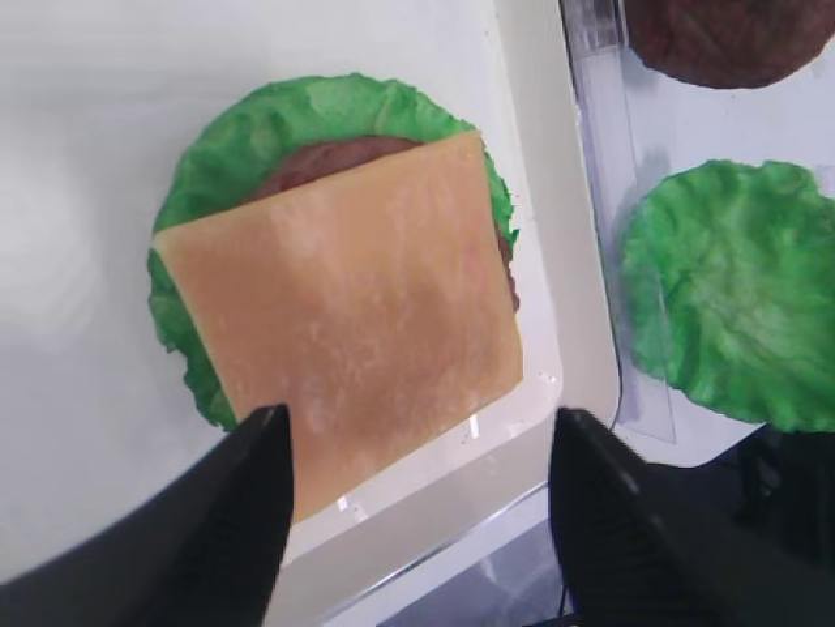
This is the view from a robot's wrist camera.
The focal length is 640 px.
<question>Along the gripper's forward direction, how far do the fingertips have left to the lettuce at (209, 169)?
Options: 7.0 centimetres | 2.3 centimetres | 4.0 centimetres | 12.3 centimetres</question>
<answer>7.0 centimetres</answer>
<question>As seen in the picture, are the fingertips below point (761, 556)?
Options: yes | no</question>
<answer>no</answer>
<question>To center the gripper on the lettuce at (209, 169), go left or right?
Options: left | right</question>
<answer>left</answer>
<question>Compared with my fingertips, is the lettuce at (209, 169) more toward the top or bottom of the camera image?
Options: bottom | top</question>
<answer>top</answer>
